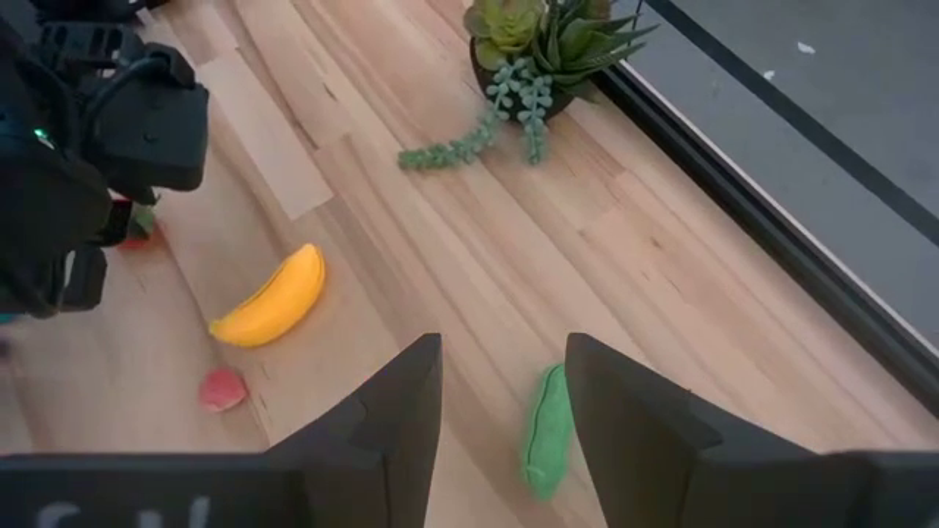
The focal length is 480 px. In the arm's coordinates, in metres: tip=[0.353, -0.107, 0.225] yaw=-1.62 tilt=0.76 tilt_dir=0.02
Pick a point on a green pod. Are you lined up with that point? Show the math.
Green pod: at (546, 431)
Going straight down, the gripper lands at: (504, 427)
Offset right in the image ≈ 0.027 m
Offset up in the image ≈ -0.005 m
Image right, in the arm's axes = (cos(yaw), sin(yaw)) = (cos(-1.62), sin(-1.62)) = (-0.049, -0.999)
Image up, in the arm's axes = (-sin(yaw), cos(yaw)) = (0.999, -0.049)
Move = offset right × image right + offset up × image up = 0.027 × (-0.049, -0.999) + (-0.005) × (0.999, -0.049) = (-0.006, -0.027) m
Goal = tip + move = (0.353, -0.107) + (-0.006, -0.027) = (0.347, -0.134) m
Length of the move = √((-0.006)² + (-0.027)²) = 0.028 m
Lined up (within 0.02 m)? 0.028 ≥ 0.02, so no
